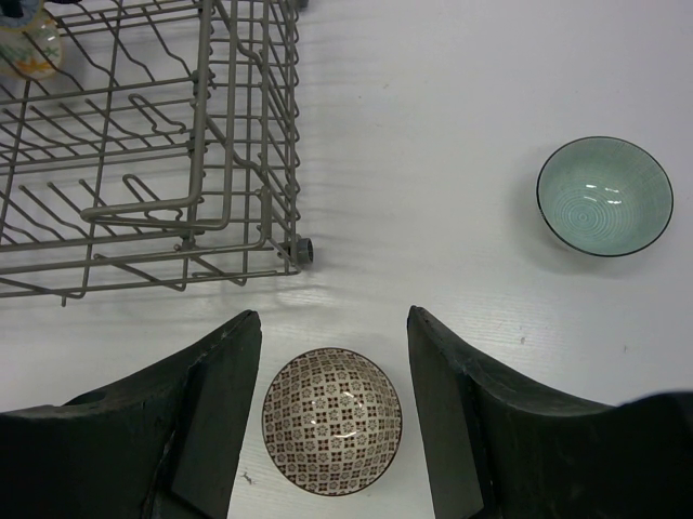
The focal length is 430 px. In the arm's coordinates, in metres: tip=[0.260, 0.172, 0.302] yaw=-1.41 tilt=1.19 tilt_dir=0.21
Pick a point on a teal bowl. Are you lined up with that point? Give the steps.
Teal bowl: at (604, 196)
Spot straight below the gripper: (378, 364)
Offset right in the image ≈ 0.218 m
Offset up in the image ≈ 0.153 m
Image right, in the arm's axes = (cos(yaw), sin(yaw)) = (cos(-1.41), sin(-1.41)) = (0.160, -0.987)
Image up, in the arm's axes = (-sin(yaw), cos(yaw)) = (0.987, 0.160)
Move = offset right × image right + offset up × image up = 0.218 × (0.160, -0.987) + 0.153 × (0.987, 0.160) = (0.186, -0.191) m
Goal = tip + move = (0.260, 0.172) + (0.186, -0.191) = (0.446, -0.019) m
Length of the move = √(0.186² + (-0.191)²) = 0.267 m
Lined up (within 0.02 m)? 0.267 ≥ 0.02, so no
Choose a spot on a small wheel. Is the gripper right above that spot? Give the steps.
Small wheel: at (304, 252)
Spot straight below the gripper: (378, 364)
Offset right in the image ≈ -0.069 m
Offset up in the image ≈ 0.108 m
Image right, in the arm's axes = (cos(yaw), sin(yaw)) = (cos(-1.41), sin(-1.41)) = (0.160, -0.987)
Image up, in the arm's axes = (-sin(yaw), cos(yaw)) = (0.987, 0.160)
Move = offset right × image right + offset up × image up = -0.069 × (0.160, -0.987) + 0.108 × (0.987, 0.160) = (0.096, 0.085) m
Goal = tip + move = (0.260, 0.172) + (0.096, 0.085) = (0.356, 0.257) m
Length of the move = √(0.096² + 0.085²) = 0.128 m
Lined up (within 0.02 m)? 0.128 ≥ 0.02, so no
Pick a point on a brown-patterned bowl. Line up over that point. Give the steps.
Brown-patterned bowl: at (331, 420)
Spot straight below the gripper: (378, 364)
Offset right in the image ≈ -0.049 m
Offset up in the image ≈ -0.046 m
Image right, in the arm's axes = (cos(yaw), sin(yaw)) = (cos(-1.41), sin(-1.41)) = (0.160, -0.987)
Image up, in the arm's axes = (-sin(yaw), cos(yaw)) = (0.987, 0.160)
Move = offset right × image right + offset up × image up = -0.049 × (0.160, -0.987) + (-0.046) × (0.987, 0.160) = (-0.053, 0.041) m
Goal = tip + move = (0.260, 0.172) + (-0.053, 0.041) = (0.207, 0.213) m
Length of the move = √((-0.053)² + 0.041²) = 0.067 m
Lined up before the move (within 0.02 m)? 0.067 ≥ 0.02, so no
